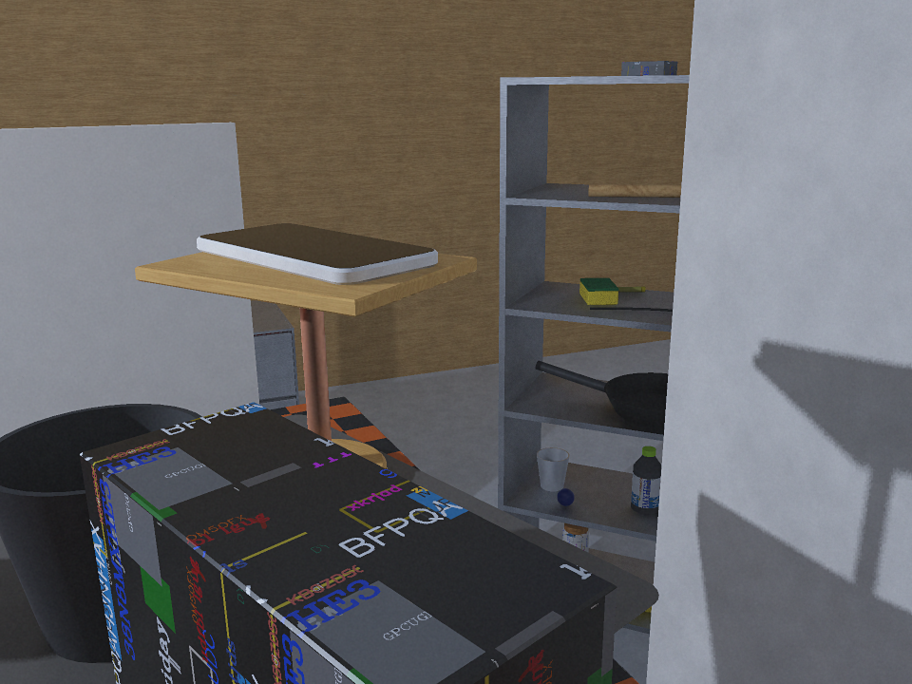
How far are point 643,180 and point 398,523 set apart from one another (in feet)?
11.720

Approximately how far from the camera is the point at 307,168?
3073mm

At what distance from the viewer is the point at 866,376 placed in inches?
22.78

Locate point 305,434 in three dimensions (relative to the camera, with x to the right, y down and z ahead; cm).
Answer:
(-5.3, 3.3, 29.1)

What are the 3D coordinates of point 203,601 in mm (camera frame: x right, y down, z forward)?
(-69, 71, 224)

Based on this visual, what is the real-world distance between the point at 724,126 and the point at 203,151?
1.705 feet

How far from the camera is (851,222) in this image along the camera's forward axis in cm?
57.2

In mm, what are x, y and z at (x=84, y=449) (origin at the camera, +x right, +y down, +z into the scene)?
(-168, 49, 374)

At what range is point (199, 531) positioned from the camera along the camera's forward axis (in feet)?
0.750

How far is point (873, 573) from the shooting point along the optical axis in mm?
597

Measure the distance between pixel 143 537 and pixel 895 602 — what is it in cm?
54.1

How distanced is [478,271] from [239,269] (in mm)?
3032

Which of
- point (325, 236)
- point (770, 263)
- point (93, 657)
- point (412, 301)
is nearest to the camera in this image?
point (93, 657)

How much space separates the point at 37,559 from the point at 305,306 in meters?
0.151

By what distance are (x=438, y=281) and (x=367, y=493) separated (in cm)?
19.5

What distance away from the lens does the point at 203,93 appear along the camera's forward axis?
287.2 cm

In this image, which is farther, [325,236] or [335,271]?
[325,236]

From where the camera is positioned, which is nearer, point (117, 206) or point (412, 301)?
point (117, 206)

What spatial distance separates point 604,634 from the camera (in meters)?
0.204

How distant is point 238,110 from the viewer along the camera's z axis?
293.0cm

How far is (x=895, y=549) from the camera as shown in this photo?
1.896ft

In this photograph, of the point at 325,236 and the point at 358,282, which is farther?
the point at 325,236

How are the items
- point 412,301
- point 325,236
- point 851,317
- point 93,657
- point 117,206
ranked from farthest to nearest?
point 412,301, point 117,206, point 851,317, point 325,236, point 93,657
